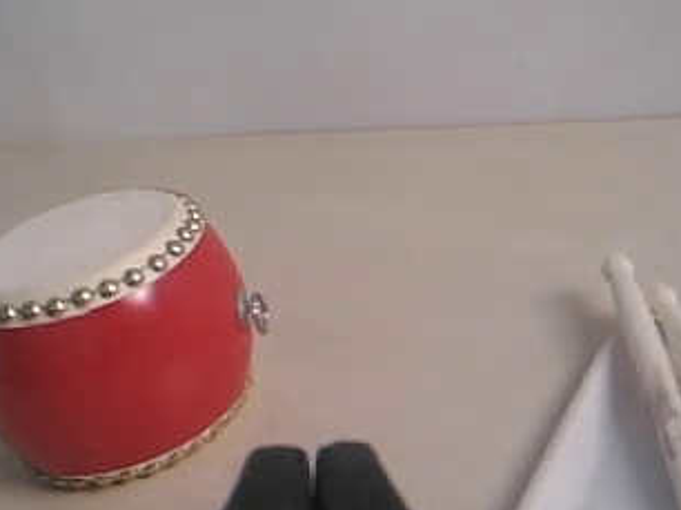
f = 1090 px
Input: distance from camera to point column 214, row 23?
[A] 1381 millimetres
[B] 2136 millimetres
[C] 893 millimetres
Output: C
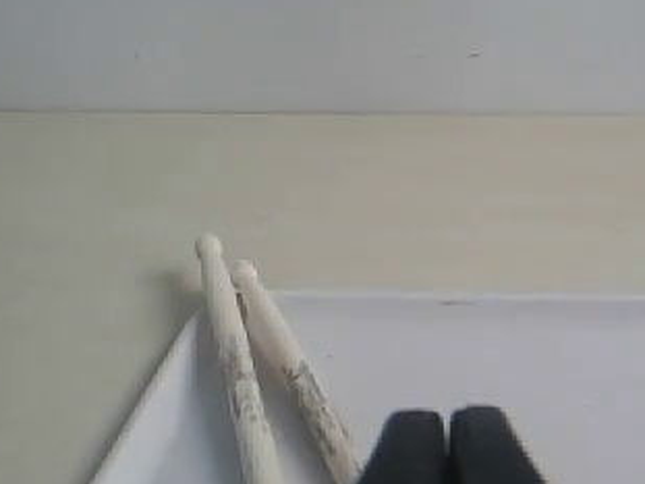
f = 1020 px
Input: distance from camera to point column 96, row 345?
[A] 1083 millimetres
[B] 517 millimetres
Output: B
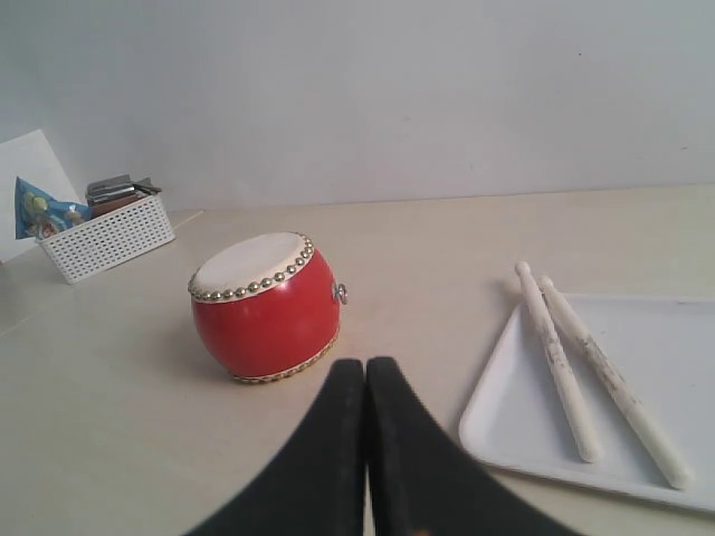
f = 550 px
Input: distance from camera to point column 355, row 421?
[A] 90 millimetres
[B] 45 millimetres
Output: A
